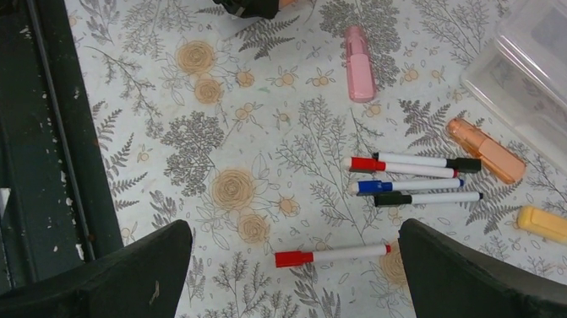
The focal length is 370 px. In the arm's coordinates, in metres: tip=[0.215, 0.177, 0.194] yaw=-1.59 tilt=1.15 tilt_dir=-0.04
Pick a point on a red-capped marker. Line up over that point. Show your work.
Red-capped marker: pixel (289, 259)
Spot straight below the gripper: (288, 259)
Offset right in the picture ≈ 0.001 m
Offset up in the picture ≈ 0.000 m
Picture right, in the arm's axes = (cos(yaw), sin(yaw)) = (cos(-1.59), sin(-1.59)) = (-0.019, -1.000)
Picture up, in the arm's axes = (-sin(yaw), cos(yaw)) = (1.000, -0.019)
Move = offset right * picture right + offset up * picture up = 0.001 * (-0.019, -1.000) + 0.000 * (1.000, -0.019) = (0.000, -0.001) m
New position = tip + move = (0.215, 0.177) + (0.000, -0.001) = (0.215, 0.176) m
Distance to move = sqrt(0.000^2 + (-0.001)^2) = 0.001 m
Lined up to begin with (within 0.02 m)? 0.001 < 0.02, so yes
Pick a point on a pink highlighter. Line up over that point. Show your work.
Pink highlighter: pixel (361, 83)
Spot straight below the gripper: (288, 259)
Offset right in the picture ≈ 0.071 m
Offset up in the picture ≈ 0.172 m
Picture right, in the arm's axes = (cos(yaw), sin(yaw)) = (cos(-1.59), sin(-1.59)) = (-0.019, -1.000)
Picture up, in the arm's axes = (-sin(yaw), cos(yaw)) = (1.000, -0.019)
Move = offset right * picture right + offset up * picture up = 0.071 * (-0.019, -1.000) + 0.172 * (1.000, -0.019) = (0.171, -0.074) m
New position = tip + move = (0.215, 0.177) + (0.171, -0.074) = (0.386, 0.103) m
Distance to move = sqrt(0.171^2 + (-0.074)^2) = 0.186 m
Lined up to begin with (within 0.02 m)? 0.186 >= 0.02, so no
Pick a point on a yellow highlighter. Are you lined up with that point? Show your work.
Yellow highlighter: pixel (545, 224)
Spot straight below the gripper: (288, 259)
Offset right in the picture ≈ 0.235 m
Offset up in the picture ≈ 0.032 m
Picture right, in the arm's axes = (cos(yaw), sin(yaw)) = (cos(-1.59), sin(-1.59)) = (-0.019, -1.000)
Picture up, in the arm's axes = (-sin(yaw), cos(yaw)) = (1.000, -0.019)
Move = offset right * picture right + offset up * picture up = 0.235 * (-0.019, -1.000) + 0.032 * (1.000, -0.019) = (0.028, -0.236) m
New position = tip + move = (0.215, 0.177) + (0.028, -0.236) = (0.243, -0.059) m
Distance to move = sqrt(0.028^2 + (-0.236)^2) = 0.238 m
Lined up (within 0.02 m)? 0.238 >= 0.02, so no
